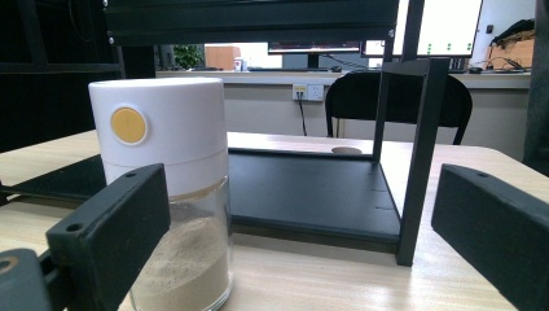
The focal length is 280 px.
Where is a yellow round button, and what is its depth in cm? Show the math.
Location: (126, 119)
Edges: (115, 112), (141, 137)
Apparent span = √((141 - 115)² + (137 - 112)²) = 36 px
True span ≈ 1.6 cm
Distance = focal length · true span / apparent span = 280 · 1.6 / 36 = 12.4 cm
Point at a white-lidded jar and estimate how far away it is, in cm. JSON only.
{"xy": [158, 115], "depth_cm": 12.6}
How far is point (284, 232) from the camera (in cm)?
28.1
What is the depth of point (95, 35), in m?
1.385
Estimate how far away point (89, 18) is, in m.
1.359
